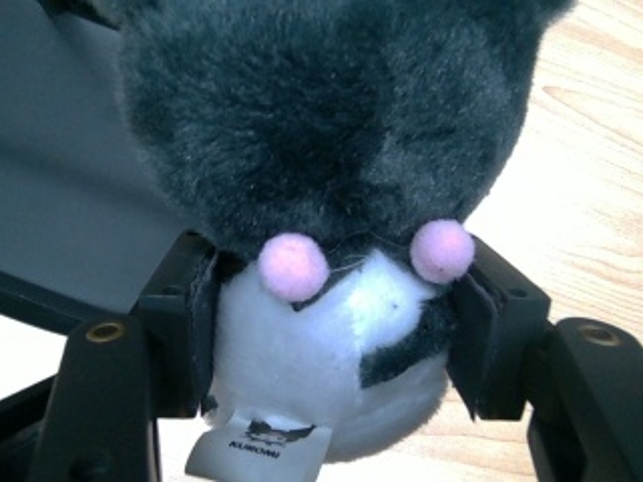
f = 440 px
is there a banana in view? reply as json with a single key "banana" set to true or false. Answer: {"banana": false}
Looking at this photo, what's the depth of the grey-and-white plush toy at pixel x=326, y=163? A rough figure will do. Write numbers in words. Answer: Seven centimetres.
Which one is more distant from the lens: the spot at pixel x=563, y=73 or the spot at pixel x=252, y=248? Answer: The spot at pixel x=563, y=73.
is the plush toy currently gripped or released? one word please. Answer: gripped
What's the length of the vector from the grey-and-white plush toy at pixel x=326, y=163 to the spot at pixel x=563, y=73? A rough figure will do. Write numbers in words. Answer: Twenty-three centimetres.
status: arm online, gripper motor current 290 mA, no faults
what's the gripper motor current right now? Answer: the gripper motor current is 290 mA.
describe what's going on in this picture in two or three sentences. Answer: a dark and white plush toy with two pink pom-poms is held between the black jaws of a gripper. a white tag printed with a small picture and the word kuromi sticks out at the bottom. behind it there's a light wood-grain surface and a dark grey object on the left.
